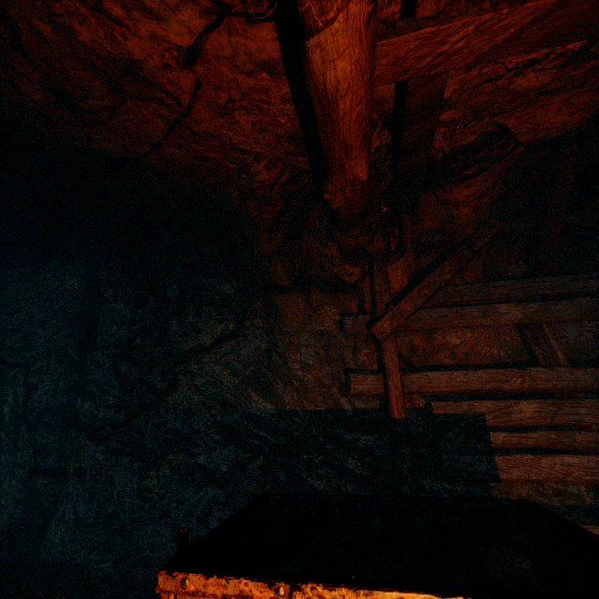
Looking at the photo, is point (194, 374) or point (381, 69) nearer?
point (381, 69)

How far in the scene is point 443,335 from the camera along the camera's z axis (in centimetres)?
369

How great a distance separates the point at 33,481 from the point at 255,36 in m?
5.67

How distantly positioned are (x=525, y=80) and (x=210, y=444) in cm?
508

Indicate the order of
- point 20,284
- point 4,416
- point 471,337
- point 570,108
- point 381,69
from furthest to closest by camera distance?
point 20,284
point 4,416
point 471,337
point 570,108
point 381,69

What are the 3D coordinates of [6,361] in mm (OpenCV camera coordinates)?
(-4807, 1020, 4906)

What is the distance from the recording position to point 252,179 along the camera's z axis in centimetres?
325

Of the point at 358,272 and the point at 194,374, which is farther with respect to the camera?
the point at 194,374

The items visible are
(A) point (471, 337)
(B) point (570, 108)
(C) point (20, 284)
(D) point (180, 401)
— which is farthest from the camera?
(C) point (20, 284)

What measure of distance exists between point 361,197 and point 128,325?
408 cm

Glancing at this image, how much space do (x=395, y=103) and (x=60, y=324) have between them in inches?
233

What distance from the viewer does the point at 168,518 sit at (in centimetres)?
378

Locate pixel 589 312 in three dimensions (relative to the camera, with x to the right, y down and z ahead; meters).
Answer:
(3.02, 0.13, 3.12)

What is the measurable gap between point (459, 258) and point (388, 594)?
3140 mm

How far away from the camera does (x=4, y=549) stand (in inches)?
137

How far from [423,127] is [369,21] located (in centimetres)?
120

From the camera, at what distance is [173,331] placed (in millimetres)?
4523

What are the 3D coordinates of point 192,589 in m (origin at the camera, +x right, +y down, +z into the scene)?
(-0.32, 0.88, 0.91)

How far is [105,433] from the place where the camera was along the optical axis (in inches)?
164

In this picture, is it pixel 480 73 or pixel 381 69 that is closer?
pixel 381 69

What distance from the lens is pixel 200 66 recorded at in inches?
92.2

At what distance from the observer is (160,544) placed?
144 inches

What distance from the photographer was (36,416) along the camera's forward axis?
436cm
